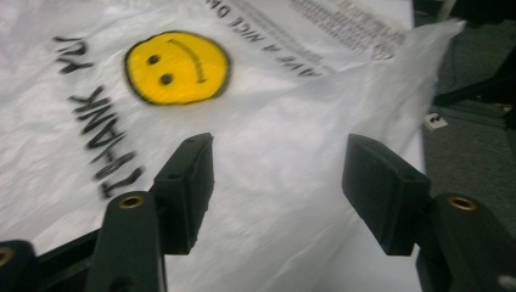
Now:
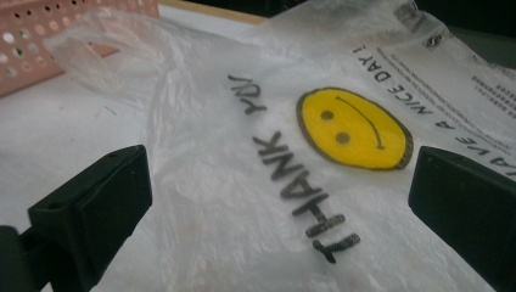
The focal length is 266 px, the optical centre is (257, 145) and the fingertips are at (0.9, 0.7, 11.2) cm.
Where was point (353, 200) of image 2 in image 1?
[155, 135]
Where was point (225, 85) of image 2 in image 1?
[50, 48]
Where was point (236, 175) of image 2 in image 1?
[37, 138]
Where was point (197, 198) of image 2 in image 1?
out of view
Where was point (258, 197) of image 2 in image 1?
[59, 155]
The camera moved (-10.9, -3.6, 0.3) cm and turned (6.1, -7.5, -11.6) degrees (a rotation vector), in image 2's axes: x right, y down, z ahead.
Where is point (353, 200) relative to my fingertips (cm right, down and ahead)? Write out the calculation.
Same point in image 1: (155, 135)
Lens distortion: small
With the camera's turn undone = (155, 135) rotated by (-6.1, 7.5, 11.6) degrees = (194, 147)
Parallax in x = 194 - 353 = -159 px
Pixels from centre = 194 - 257 = -63 px
Depth = (focal length * move right - pixels from centre * move ahead) / parallax = (266 * (-10.9) - (-63) * 0.3) / (-159) = (-2899.4 - (-18.9)) / (-159) = -2880.5 / (-159) = 18.1 cm
Right of the camera = (x - centre x) * depth / focal length = (353 - 257) * 18.1 / 266 = 6.5 cm
Down from the camera = (y - centre y) * depth / focal length = (200 - 145) * 18.1 / 266 = 3.7 cm
Offset = (right, down, depth) - fingertips = (6.5, 3.7, 18.1) - (0.9, 0.7, 11.2) = (5.6, 3.0, 6.9) cm
Between the fingers? no
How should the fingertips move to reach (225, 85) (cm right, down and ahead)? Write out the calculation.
Same point in image 1: (50, 48)
Lens distortion: small
With the camera's turn undone = (50, 48) rotated by (-6.1, 7.5, 11.6) degrees = (125, 54)
Parallax in x = 125 - 225 = -100 px
Pixels from centre = 125 - 257 = -132 px
Depth = (focal length * move right - pixels from centre * move ahead) / parallax = (266 * (-10.9) - (-132) * 0.3) / (-100) = (-2899.4 - (-39.6)) / (-100) = -2859.8 / (-100) = 28.6 cm
Right of the camera = (x - centre x) * depth / focal length = (225 - 257) * 28.6 / 266 = -3.4 cm
Down from the camera = (y - centre y) * depth / focal length = (85 - 145) * 28.6 / 266 = -6.5 cm
Offset = (right, down, depth) - fingertips = (-3.4, -6.5, 28.6) - (0.9, 0.7, 11.2) = (-4.3, -7.2, 17.4) cm
Between the fingers? no
